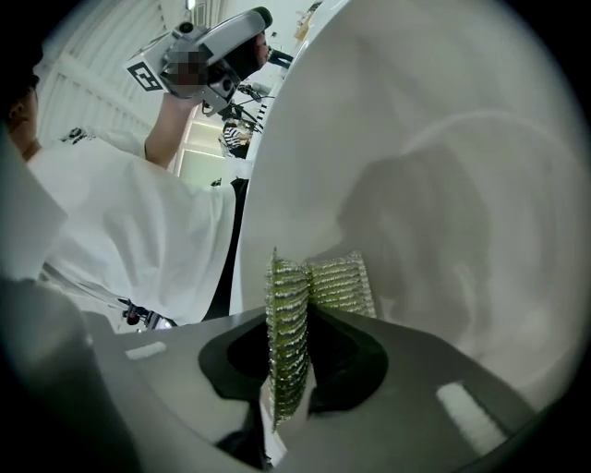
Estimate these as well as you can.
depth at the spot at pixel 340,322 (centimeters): 7
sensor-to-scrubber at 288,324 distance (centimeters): 8
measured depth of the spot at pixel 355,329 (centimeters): 6
